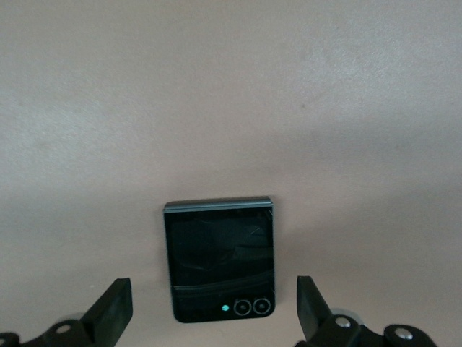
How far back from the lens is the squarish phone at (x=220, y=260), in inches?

7.3

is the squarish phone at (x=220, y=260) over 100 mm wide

Nope

